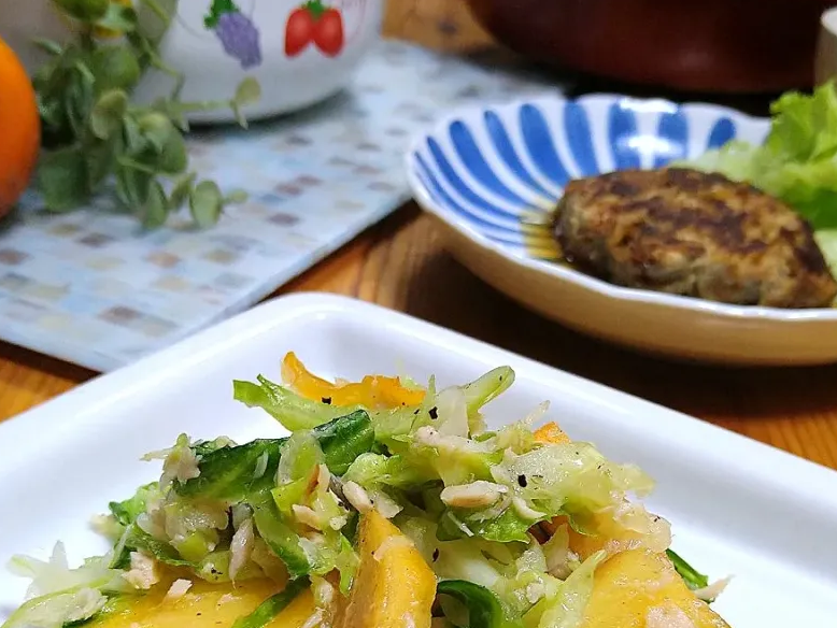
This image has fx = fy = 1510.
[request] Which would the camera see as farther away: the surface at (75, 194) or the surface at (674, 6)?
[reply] The surface at (674, 6).
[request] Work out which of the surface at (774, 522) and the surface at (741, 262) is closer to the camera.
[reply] The surface at (774, 522).
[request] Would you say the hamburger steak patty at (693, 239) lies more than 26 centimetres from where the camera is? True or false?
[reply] True.
